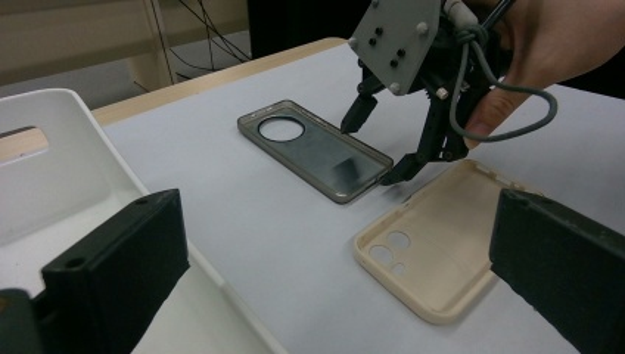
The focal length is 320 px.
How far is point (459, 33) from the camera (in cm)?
18.7
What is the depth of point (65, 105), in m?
0.22
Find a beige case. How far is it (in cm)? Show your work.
Position in the image: (435, 255)
Edge pixels: (412, 196), (492, 277)
Apparent size = √((492 − 412)² + (277 − 196)²) = 114 px
Real size ≈ 8.4 cm
Distance from the camera = focal length × real size / apparent size = 320 × 8.4 / 114 = 23.6 cm
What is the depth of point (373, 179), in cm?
30.2
